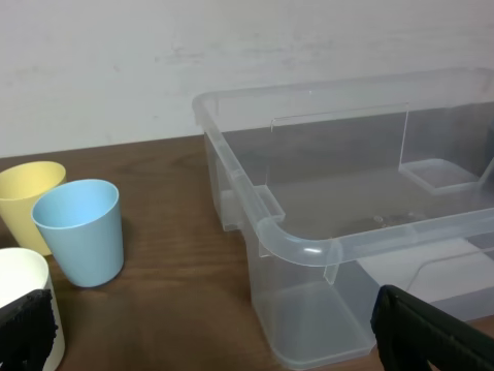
The correct sideways move for the gripper to avoid the container near (367, 203) is to the left.
Pushing the container near (367, 203) to the blue cup moves it, in depth from the camera, closer
Which way the blue cup moves to reach the container near (367, 203), left or right in the image: right.
